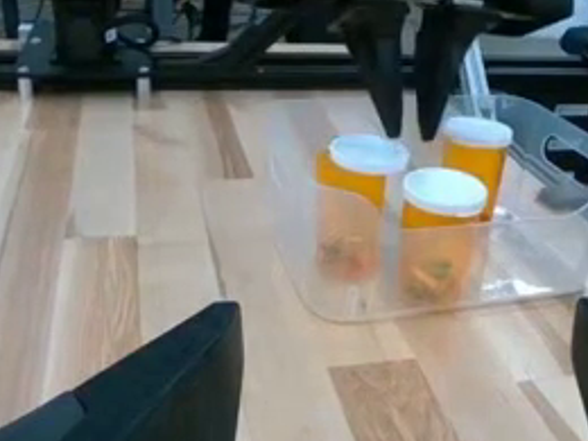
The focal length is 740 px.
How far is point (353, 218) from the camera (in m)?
0.368
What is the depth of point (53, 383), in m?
0.339
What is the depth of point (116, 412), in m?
0.071
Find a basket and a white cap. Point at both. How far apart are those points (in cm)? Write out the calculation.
Basket: pixel (566, 175), depth ≈ 48.4 cm
White cap: pixel (446, 191), depth ≈ 39.7 cm
Gap across the image ≈ 9.2 cm
Depth gap = 48.4 - 39.7 = 8.7 cm
Straight-line distance = sqrt(gap across the image^2 + depth gap^2) = sqrt(9.2^2 + 8.7^2) = 12.7 cm
